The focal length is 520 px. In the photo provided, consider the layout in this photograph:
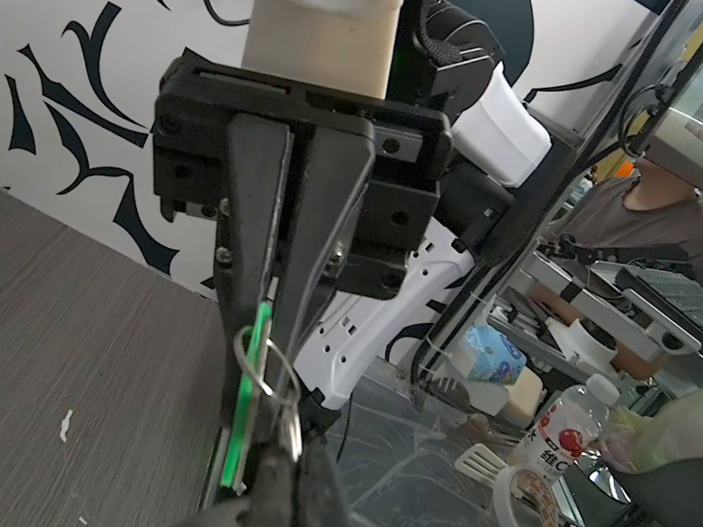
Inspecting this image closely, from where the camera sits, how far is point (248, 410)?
11.9 centimetres

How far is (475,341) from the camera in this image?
87.4cm

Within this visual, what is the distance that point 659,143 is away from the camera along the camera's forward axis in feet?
2.005

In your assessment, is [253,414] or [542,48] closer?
[253,414]

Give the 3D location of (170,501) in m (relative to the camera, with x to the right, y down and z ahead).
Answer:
(-0.179, 0.213, 0.520)

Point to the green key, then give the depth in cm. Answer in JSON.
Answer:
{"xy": [237, 438], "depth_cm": 12.1}

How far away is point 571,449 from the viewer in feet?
2.657

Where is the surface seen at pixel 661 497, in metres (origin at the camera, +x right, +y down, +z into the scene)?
(0.692, 0.484, 1.354)

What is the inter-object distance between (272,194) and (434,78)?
14.0 centimetres

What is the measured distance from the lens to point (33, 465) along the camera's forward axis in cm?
46.3

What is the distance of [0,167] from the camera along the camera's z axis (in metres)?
0.739

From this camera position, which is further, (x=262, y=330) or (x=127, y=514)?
(x=127, y=514)

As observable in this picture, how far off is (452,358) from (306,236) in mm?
772

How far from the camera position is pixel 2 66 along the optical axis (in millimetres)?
671

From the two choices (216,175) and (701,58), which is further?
(701,58)

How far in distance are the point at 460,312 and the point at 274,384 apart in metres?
0.739

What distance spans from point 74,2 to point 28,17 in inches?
2.89

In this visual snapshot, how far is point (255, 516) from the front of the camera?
7.9 cm
